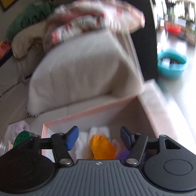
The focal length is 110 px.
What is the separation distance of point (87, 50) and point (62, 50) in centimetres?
9.3

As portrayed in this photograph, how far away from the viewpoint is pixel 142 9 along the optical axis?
0.533 meters

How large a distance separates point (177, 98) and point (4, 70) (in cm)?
164.3

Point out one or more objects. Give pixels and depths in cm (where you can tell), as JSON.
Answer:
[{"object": "teal basin", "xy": [172, 64]}, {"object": "box", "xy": [91, 111], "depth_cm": 19.8}, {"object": "sofa cushion", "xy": [79, 72], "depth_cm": 24.1}]

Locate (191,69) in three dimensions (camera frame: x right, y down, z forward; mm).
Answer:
(1081, -344, 937)

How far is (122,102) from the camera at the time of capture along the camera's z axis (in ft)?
0.632

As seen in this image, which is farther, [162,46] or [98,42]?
[162,46]

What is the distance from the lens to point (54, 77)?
0.251 meters

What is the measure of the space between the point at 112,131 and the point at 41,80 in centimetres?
20.7

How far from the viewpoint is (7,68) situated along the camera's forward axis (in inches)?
31.38

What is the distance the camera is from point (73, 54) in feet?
0.761

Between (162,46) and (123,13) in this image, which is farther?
(162,46)

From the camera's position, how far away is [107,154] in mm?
142

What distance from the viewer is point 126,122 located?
0.716 feet

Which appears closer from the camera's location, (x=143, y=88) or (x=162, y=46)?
(x=143, y=88)

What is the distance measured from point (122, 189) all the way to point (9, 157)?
67 mm

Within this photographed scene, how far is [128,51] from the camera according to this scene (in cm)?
64.3

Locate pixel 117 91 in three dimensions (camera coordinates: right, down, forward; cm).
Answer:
(4.5, -1.4, 25.9)
